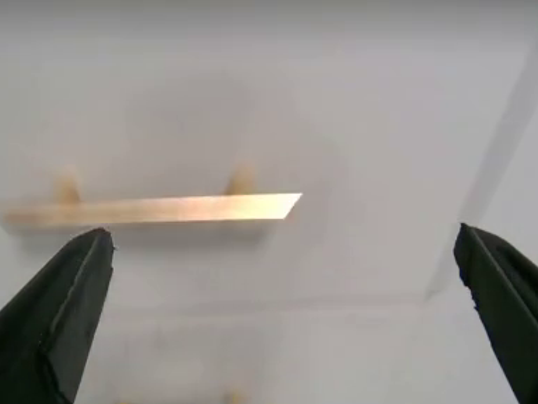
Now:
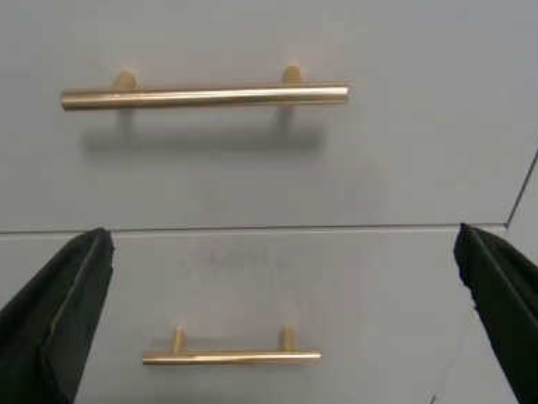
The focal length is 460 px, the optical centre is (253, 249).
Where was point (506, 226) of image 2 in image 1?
[420, 298]
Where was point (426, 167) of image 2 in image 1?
[353, 257]
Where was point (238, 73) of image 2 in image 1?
[189, 188]
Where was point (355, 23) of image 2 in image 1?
[292, 151]
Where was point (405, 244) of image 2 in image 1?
[337, 317]
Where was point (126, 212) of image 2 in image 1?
hidden
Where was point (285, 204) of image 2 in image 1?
[230, 290]
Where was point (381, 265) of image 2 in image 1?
[316, 335]
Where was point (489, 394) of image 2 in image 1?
out of view
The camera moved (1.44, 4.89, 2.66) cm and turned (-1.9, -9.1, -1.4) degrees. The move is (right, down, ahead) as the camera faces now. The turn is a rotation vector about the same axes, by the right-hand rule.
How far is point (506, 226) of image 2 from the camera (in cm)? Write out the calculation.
In image 1: (420, 298)
Lens distortion: small
Corrected for the turn = (420, 298) rotated by (1.9, 9.1, 1.4) degrees = (507, 291)
Disparity in y = 291 - 226 = 65 px
Pixels from centre = 291 - 249 = 42 px
Depth = (focal length * move down - pixels from centre * move ahead) / disparity = (460 * 4.89 - 42 * 2.66) / 65 = (2249.4 - 111.72) / 65 = 2137.68 / 65 = 32.9 cm
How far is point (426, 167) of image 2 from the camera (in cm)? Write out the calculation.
In image 1: (353, 257)
Lens distortion: small
Corrected for the turn = (353, 257) rotated by (1.9, 9.1, 1.4) degrees = (433, 245)
Disparity in y = 245 - 167 = 78 px
Pixels from centre = 245 - 249 = -4 px
Depth = (focal length * move down - pixels from centre * move ahead) / disparity = (460 * 4.89 - (-4) * 2.66) / 78 = (2249.4 - (-10.64)) / 78 = 2260.04 / 78 = 29.0 cm
